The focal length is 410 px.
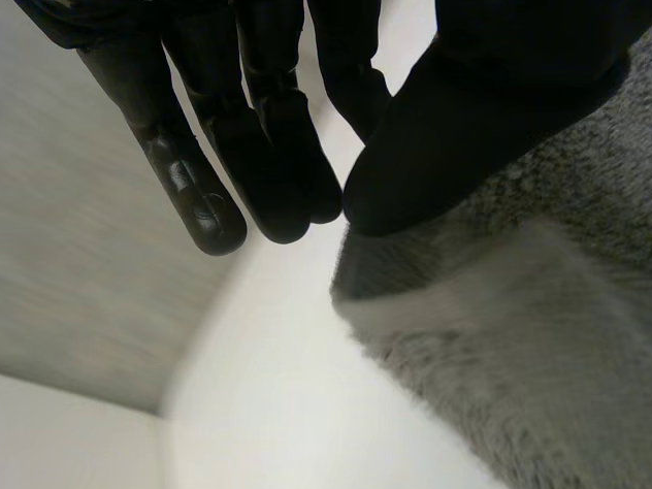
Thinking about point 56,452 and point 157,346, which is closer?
point 56,452

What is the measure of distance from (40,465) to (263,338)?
271 mm

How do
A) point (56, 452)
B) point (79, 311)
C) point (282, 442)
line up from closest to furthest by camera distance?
point (282, 442), point (56, 452), point (79, 311)

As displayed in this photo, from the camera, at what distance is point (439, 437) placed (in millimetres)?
248

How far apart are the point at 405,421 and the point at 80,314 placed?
1.669ft

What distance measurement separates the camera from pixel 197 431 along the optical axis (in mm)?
507

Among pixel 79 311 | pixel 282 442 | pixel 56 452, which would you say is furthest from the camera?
pixel 79 311

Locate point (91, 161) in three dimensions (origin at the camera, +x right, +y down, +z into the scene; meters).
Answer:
(-0.317, -0.112, 0.546)

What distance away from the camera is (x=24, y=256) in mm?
536

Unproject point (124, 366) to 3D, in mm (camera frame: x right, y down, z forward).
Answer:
(-309, 188, 617)

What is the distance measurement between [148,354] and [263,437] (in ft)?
1.06

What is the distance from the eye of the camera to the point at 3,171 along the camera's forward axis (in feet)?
1.67

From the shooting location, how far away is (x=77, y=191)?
0.55m

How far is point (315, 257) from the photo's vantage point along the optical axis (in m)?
0.49

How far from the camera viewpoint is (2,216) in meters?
0.52

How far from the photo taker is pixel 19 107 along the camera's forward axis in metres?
0.50

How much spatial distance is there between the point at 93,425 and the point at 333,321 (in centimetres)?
38.6

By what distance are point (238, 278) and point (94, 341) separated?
0.23 m

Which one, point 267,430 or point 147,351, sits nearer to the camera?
point 267,430

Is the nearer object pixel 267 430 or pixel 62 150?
pixel 267 430

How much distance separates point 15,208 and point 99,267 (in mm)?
124

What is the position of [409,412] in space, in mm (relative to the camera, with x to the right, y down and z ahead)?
(57, 116, 276)

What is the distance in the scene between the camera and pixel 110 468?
1.573 feet
